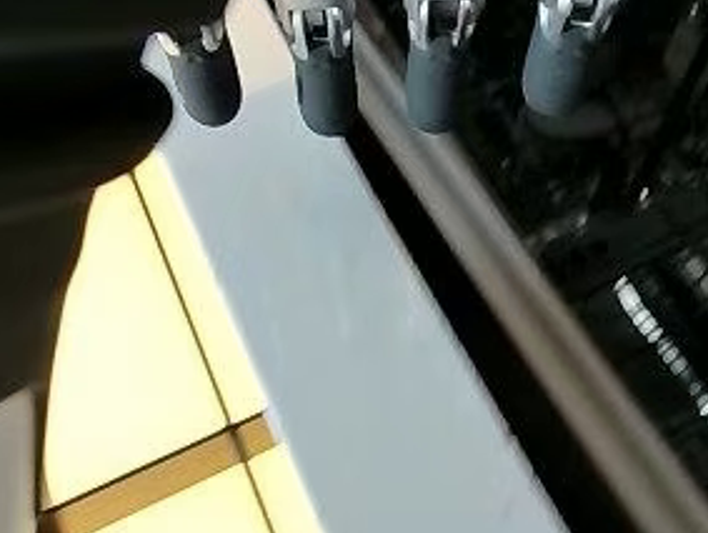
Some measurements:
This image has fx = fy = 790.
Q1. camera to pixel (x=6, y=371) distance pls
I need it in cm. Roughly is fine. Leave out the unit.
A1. 6

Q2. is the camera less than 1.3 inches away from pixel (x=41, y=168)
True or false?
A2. False

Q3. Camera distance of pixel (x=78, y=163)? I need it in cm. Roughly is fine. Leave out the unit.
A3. 6

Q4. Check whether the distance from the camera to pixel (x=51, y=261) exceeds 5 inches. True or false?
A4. False

